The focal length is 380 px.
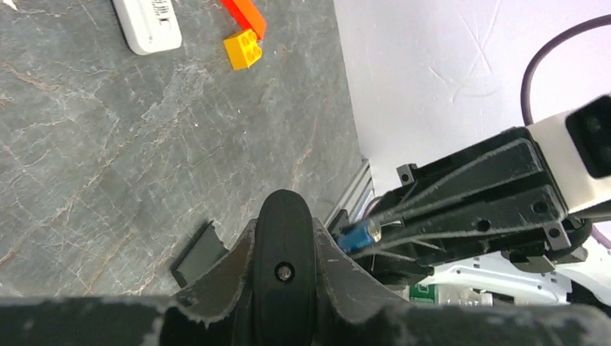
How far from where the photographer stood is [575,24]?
617 millimetres

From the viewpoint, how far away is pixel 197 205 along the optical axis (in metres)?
0.334

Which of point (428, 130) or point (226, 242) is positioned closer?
point (226, 242)

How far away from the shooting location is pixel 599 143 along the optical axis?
21.7 centimetres

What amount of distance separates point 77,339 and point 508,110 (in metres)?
0.784

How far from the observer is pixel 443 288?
823 mm

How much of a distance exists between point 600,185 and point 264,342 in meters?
0.234

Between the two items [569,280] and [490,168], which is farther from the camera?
[569,280]

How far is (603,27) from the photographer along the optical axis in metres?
0.606

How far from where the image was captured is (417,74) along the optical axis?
73.0 centimetres

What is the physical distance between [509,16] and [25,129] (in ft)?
2.308

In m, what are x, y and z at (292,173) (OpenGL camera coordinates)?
(-0.018, 0.000, -0.508)

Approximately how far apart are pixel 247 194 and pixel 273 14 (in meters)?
0.239

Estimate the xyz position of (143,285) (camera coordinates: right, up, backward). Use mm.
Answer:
(-121, -84, -276)

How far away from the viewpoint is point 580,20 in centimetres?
61.2

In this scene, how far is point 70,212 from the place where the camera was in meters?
0.228

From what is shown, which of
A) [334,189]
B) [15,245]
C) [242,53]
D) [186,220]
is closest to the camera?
[15,245]

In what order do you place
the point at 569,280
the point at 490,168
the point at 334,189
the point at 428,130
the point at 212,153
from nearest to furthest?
1. the point at 490,168
2. the point at 212,153
3. the point at 569,280
4. the point at 334,189
5. the point at 428,130

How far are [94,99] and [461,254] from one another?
268 millimetres

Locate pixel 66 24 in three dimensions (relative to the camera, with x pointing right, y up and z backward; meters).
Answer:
(-0.151, 0.094, -0.231)

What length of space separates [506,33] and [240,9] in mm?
492

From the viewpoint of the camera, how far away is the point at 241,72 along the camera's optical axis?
40.8 centimetres

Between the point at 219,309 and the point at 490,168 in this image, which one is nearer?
the point at 219,309
